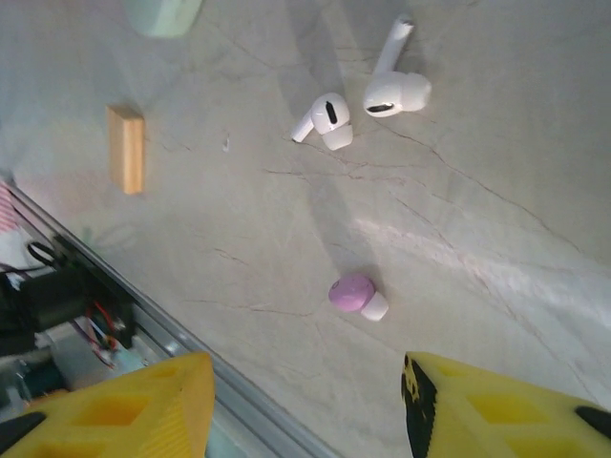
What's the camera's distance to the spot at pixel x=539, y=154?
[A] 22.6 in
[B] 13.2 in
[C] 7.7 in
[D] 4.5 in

D

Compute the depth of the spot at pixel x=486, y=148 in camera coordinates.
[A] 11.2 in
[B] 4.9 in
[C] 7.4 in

B

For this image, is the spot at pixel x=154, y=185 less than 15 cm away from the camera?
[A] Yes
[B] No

B

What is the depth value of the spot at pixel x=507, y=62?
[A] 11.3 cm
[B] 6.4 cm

A

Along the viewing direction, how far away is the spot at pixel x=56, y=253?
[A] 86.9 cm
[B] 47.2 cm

B

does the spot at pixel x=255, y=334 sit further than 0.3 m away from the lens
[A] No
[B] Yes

A

